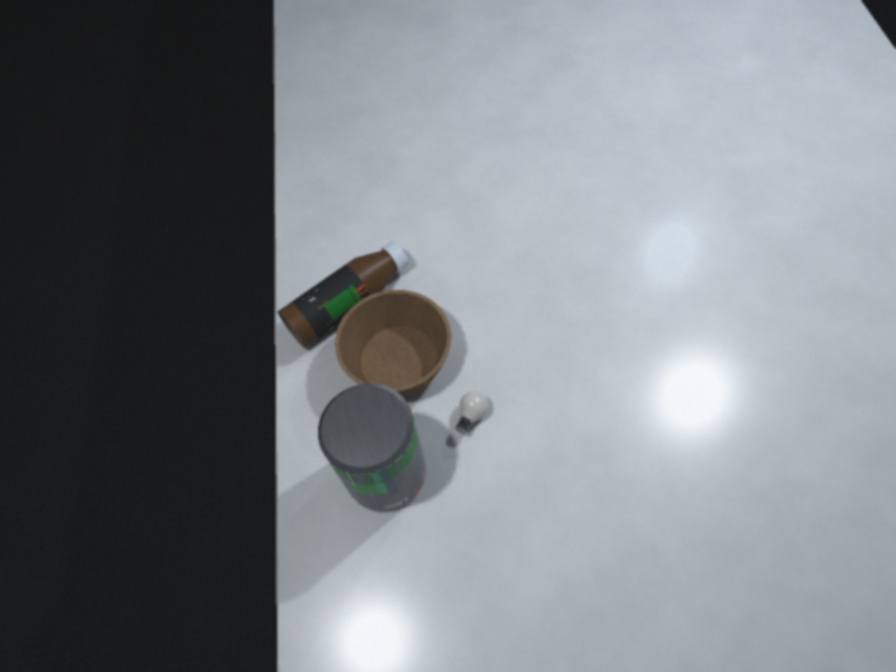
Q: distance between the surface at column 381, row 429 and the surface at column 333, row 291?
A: About 8 inches.
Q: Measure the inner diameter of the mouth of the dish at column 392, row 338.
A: About 4 inches.
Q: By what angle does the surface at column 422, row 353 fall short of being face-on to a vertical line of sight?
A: About 0 deg.
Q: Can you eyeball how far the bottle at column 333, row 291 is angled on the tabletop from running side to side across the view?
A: About 40 deg.
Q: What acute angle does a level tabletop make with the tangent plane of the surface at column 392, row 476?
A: About 90 deg.
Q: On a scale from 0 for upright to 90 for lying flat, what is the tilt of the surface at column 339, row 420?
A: About 90 deg.
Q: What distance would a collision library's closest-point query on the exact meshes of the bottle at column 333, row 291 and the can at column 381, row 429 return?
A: About 4 inches.
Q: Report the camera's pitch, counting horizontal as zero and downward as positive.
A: About 60 deg.
